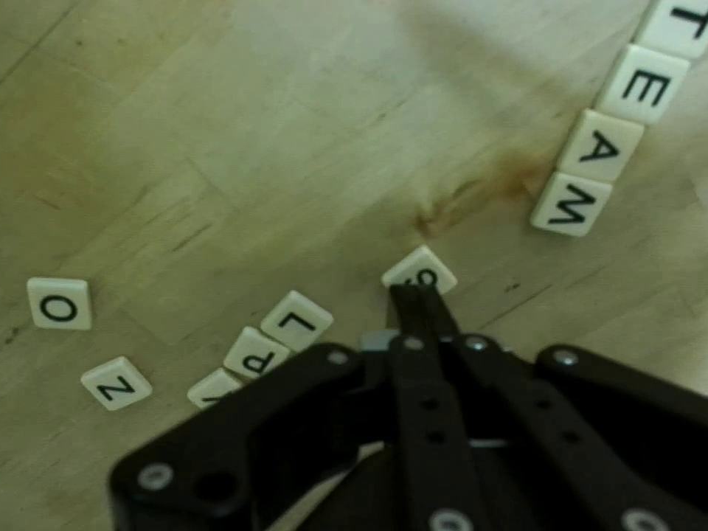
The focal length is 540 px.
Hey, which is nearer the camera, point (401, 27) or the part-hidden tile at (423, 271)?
point (401, 27)
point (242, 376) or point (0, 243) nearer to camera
point (0, 243)
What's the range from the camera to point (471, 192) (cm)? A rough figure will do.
17
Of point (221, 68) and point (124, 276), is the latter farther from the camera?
Yes.
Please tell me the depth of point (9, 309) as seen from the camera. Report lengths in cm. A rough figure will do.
18
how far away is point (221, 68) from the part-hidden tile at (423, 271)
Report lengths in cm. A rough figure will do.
9
